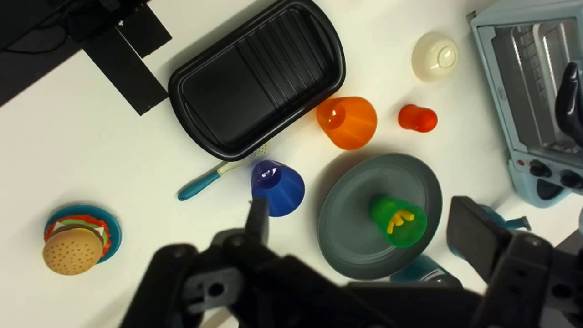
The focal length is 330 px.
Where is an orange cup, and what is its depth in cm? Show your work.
Location: (417, 117)
Edges: (399, 114), (436, 123)
Apparent size = sqrt((436 - 399)**2 + (123 - 114)**2) = 38 px
Physical size ~ 6.6 cm
Distance = focal length * physical size / apparent size = 330 * 6.6 / 38 = 57.3 cm
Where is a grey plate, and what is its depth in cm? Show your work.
Location: (393, 176)
Edges: (325, 259), (433, 173)
Apparent size = sqrt((433 - 325)**2 + (259 - 173)**2) = 138 px
Physical size ~ 25.5 cm
Distance = focal length * physical size / apparent size = 330 * 25.5 / 138 = 61.0 cm
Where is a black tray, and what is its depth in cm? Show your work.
Location: (256, 81)
Edges: (186, 130), (333, 28)
Apparent size = sqrt((333 - 186)**2 + (130 - 28)**2) = 179 px
Physical size ~ 25.9 cm
Distance = focal length * physical size / apparent size = 330 * 25.9 / 179 = 47.7 cm
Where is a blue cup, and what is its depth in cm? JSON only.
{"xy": [276, 181], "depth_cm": 48.5}
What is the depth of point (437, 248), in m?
0.73
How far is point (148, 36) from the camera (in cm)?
44.8
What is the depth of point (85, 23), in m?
0.43
